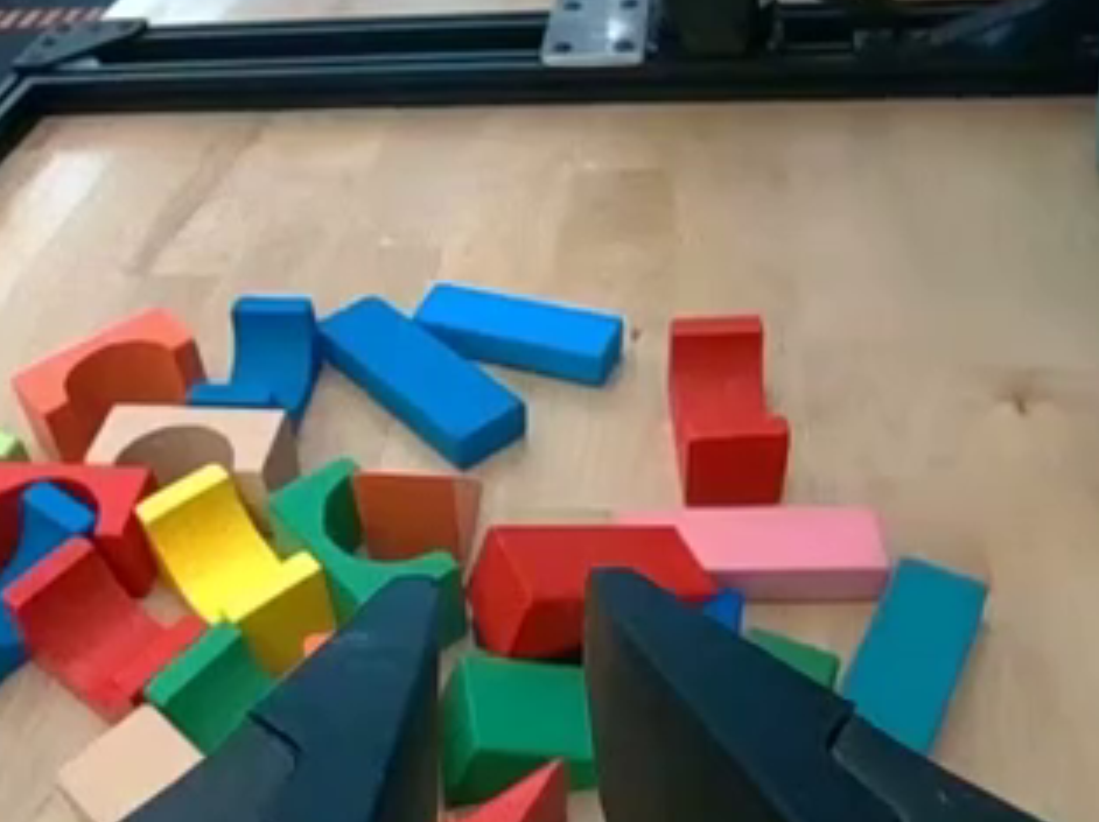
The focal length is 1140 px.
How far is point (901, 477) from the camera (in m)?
0.36
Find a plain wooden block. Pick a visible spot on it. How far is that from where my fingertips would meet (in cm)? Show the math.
Where the fingertips would meet: at (510, 644), depth ~ 11.0 cm
Plain wooden block: at (141, 750), depth ~ 27.8 cm
Ahead = object depth - fingertip depth = 27.8 - 11.0 = 16.8 cm
Right of the fingertips ~ -7.5 cm
Down from the fingertips ~ 5.6 cm
Straight-line distance = sqrt(ahead**2 + right**2 + down**2) = sqrt(16.8**2 + (-7.5)**2 + 5.6**2) = 19.2 cm
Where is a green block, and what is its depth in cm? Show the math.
Location: (211, 683)
Edge pixels: (175, 724), (246, 652)
Size in the image = sqrt((246 - 175)**2 + (724 - 652)**2) = 101 px
Actual size ~ 2.6 cm
Distance = focal length * actual size / size in the image = 1140 * 2.6 / 101 = 29.3 cm
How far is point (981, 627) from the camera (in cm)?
31.2
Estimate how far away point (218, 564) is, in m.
0.34
